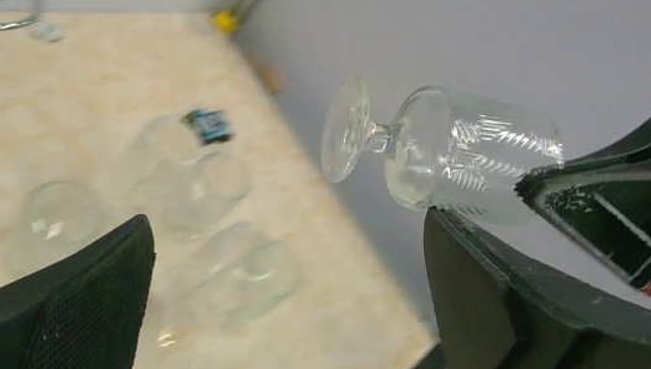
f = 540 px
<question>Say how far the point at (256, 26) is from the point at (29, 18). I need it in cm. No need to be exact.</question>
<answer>approx. 43 cm</answer>
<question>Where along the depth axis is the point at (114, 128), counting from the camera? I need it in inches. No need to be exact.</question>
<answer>approx. 28 in</answer>
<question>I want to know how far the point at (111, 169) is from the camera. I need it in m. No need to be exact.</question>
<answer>approx. 0.67 m</answer>
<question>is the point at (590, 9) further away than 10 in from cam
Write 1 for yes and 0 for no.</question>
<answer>1</answer>
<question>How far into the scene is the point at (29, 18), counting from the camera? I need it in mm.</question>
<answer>approx. 712 mm</answer>
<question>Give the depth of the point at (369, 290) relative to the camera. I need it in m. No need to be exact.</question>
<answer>approx. 0.84 m</answer>
